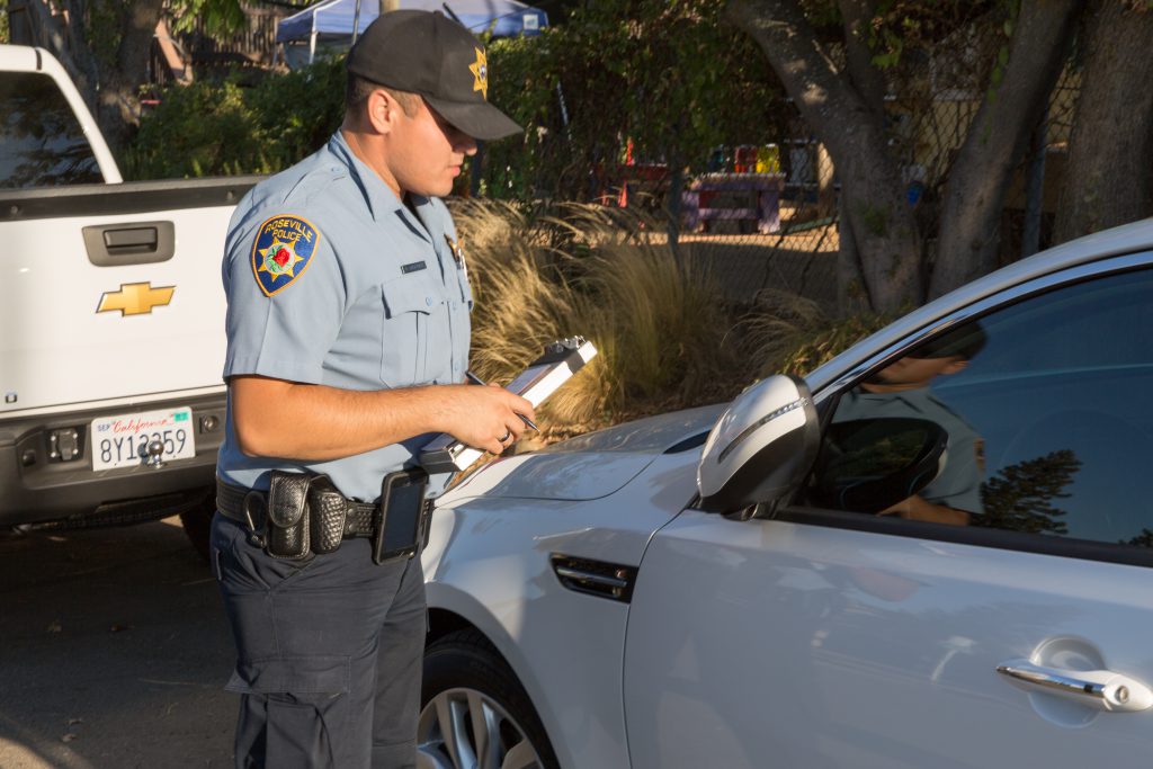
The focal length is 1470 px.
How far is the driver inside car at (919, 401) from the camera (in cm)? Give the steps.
Opposite edges: (963, 325), (962, 525)
Real span ~ 34.8 cm
Span in pixels = sqrt((963 - 962)**2 + (525 - 325)**2) = 200 px
Distance = focal length * real span / span in pixels = 1470 * 34.8 / 200 = 255.8 cm
